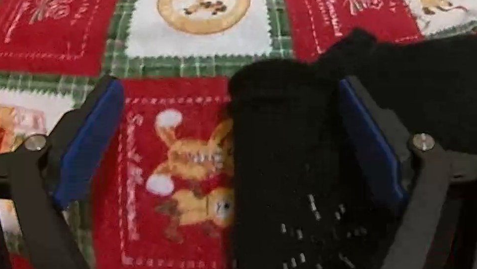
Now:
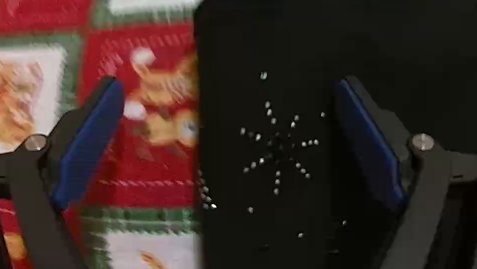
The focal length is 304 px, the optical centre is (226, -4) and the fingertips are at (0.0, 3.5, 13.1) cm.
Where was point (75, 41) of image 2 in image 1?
[84, 88]
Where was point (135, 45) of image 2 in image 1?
[159, 103]
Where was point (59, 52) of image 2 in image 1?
[65, 102]
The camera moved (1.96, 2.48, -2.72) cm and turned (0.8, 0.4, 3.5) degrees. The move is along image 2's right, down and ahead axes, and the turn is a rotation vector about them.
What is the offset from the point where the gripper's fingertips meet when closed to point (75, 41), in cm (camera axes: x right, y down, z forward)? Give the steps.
Match in image 1: (84, 88)
Lens distortion: too large to triangulate
Estimated depth ≈ 15.6 cm
Right of the camera ≈ -8.5 cm
Down from the camera ≈ 2.5 cm
Offset = (right, down, depth) − fingertips = (-8.5, 2.5, 15.6) − (0.0, 3.5, 13.1) = (-8.5, -1.0, 2.5) cm
Between the fingers? no
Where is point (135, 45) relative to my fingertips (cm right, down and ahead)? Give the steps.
Match in image 1: (159, 103)
Lens distortion: small
Corrected for the turn = (159, 103) rotated by (-0.8, -0.4, -3.5) degrees = (163, 112)
Shift in y = 112 − 45 = 67 px
Pixels from centre = 112 − (-4) = 116 px
Depth = (focal length × move down − pixels from centre × move ahead) ÷ shift = (304 × 2.48 − 116 × (-2.72)) ÷ 67 = (753.92 − (-315.52)) ÷ 67 = 1069.44 ÷ 67 = 16.0 cm
Right of the camera ≈ -5.0 cm
Down from the camera ≈ 2.7 cm
Offset = (right, down, depth) − fingertips = (-5.0, 2.7, 16.0) − (0.0, 3.5, 13.1) = (-5.0, -0.8, 2.9) cm
Between the fingers? no
